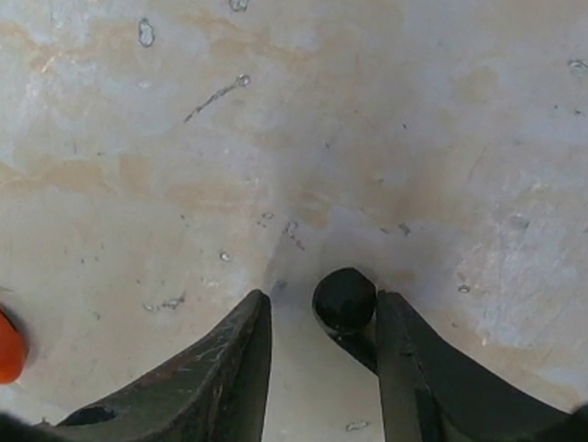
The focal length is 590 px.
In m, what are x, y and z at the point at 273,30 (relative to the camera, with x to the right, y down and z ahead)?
(-0.004, -0.044, 0.137)

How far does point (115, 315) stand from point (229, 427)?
85 mm

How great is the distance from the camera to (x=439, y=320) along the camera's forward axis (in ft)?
0.491

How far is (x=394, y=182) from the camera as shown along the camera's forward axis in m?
0.142

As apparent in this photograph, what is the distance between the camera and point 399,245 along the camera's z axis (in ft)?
0.478

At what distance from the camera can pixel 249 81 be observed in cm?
14.0

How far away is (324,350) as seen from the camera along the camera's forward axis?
0.512 feet

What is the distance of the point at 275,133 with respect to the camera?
14.3 cm

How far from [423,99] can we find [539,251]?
4.8 centimetres

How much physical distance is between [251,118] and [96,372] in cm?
8.4

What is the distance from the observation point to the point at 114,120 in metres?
0.147

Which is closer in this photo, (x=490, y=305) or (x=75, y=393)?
(x=490, y=305)

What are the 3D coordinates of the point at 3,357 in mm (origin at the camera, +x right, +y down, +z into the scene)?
(-76, 36, 160)

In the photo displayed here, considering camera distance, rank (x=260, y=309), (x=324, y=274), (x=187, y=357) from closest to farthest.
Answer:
(x=187, y=357) < (x=260, y=309) < (x=324, y=274)

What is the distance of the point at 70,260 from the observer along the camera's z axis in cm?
15.9

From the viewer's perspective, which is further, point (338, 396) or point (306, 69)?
point (338, 396)

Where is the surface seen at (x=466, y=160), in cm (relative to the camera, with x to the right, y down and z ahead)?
(4.2, -1.5, 13.8)

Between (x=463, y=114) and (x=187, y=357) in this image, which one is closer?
(x=187, y=357)

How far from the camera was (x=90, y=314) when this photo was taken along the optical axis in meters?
0.163

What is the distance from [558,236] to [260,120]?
7.9cm

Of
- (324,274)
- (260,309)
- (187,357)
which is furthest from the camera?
(324,274)

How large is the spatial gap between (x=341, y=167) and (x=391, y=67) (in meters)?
0.027

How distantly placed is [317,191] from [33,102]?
7.3 cm
